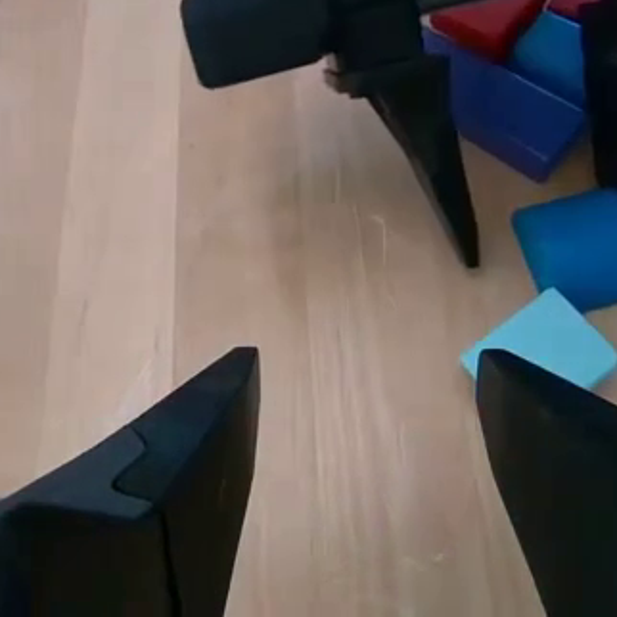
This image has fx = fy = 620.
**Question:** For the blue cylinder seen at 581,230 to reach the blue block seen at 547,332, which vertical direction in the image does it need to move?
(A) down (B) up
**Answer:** A

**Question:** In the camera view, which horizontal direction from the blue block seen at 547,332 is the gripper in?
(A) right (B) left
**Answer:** B

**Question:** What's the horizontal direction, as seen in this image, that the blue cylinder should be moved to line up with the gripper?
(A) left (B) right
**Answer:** A

